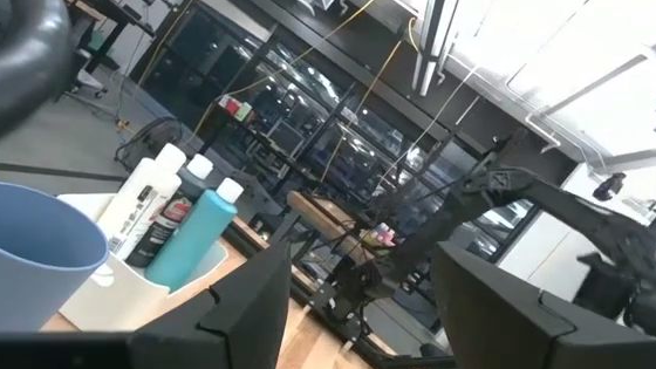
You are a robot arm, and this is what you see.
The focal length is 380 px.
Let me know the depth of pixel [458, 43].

Relative to the camera, pixel [458, 43] sits at a depth of 421.6cm.

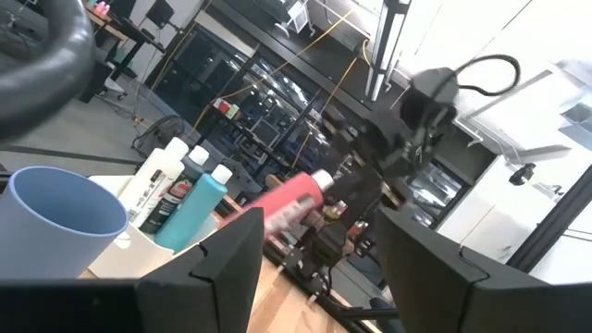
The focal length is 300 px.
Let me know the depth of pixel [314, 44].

Relative to the camera, pixel [314, 44] sits at a depth of 469.8cm.

